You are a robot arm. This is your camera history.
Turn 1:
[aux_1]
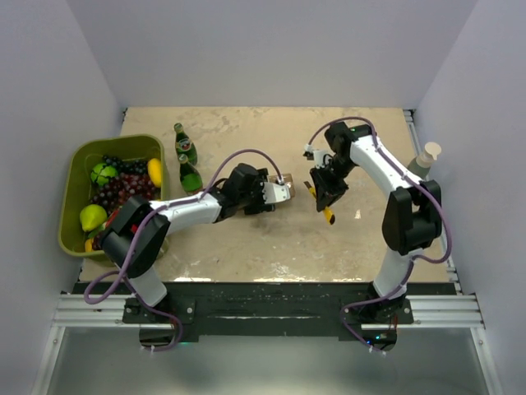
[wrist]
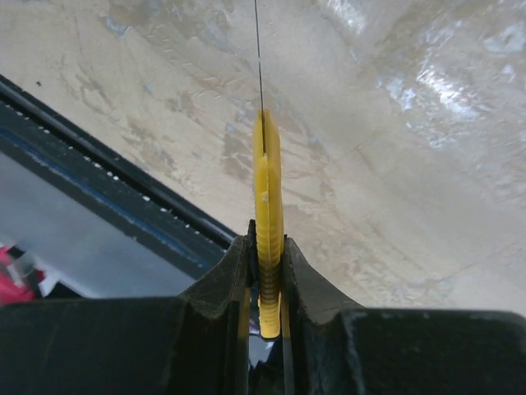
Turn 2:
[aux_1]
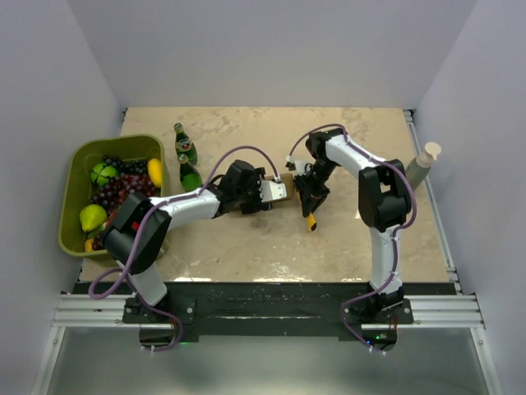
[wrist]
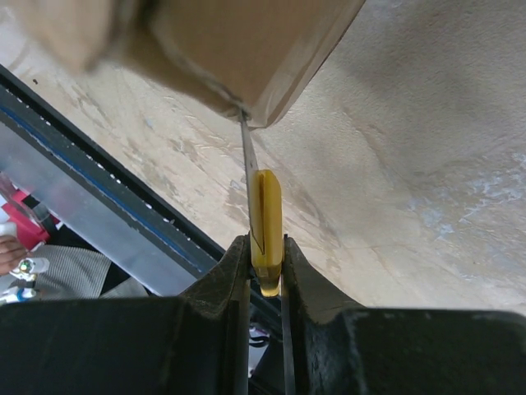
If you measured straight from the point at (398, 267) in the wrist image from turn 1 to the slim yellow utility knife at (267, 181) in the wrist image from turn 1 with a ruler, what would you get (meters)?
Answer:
About 0.239 m, straight-line.
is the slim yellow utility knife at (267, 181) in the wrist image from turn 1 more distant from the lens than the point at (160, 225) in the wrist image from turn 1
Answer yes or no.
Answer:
no
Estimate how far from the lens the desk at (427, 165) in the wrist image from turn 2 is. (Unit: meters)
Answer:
Maybe 0.132 m.
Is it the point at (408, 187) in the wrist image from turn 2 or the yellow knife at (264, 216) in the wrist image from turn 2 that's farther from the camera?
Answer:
The point at (408, 187) in the wrist image from turn 2 is further away.
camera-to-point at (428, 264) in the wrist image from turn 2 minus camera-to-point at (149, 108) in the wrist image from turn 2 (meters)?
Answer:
Estimated -0.036 m.
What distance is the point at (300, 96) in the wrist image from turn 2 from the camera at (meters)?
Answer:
The camera is 0.141 m from the point at (300, 96) in the wrist image from turn 2.
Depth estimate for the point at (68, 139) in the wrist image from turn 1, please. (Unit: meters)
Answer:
Roughly 0.364 m from the viewpoint.
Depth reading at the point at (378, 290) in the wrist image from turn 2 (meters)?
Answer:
Roughly 0.230 m from the viewpoint.
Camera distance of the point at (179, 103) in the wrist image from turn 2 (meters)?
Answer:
Its depth is about 0.192 m.
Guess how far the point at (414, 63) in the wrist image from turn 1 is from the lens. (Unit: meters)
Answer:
Estimated at 0.175 m.
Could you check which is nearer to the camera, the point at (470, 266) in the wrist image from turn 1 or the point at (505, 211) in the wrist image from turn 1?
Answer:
The point at (505, 211) in the wrist image from turn 1 is closest.
